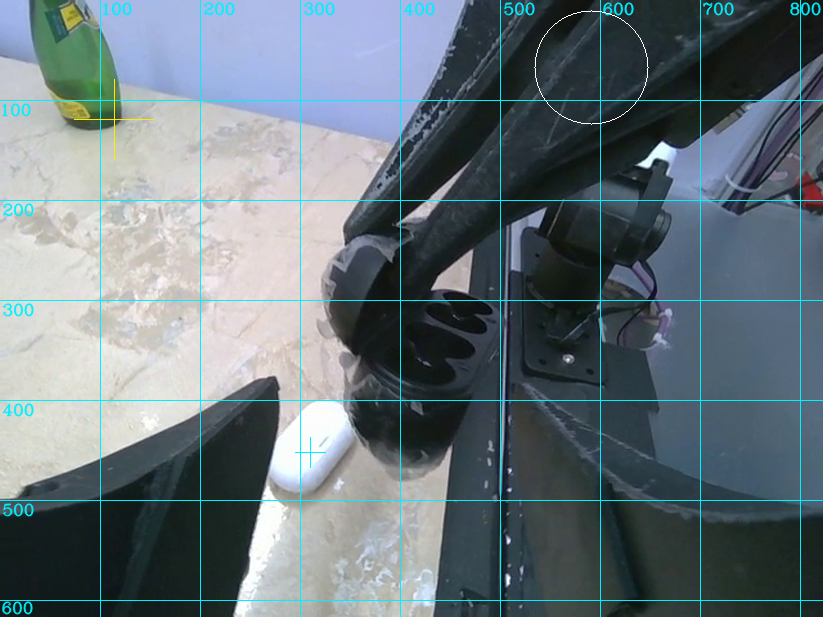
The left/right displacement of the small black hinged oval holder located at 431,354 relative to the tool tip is 11 millimeters to the right.
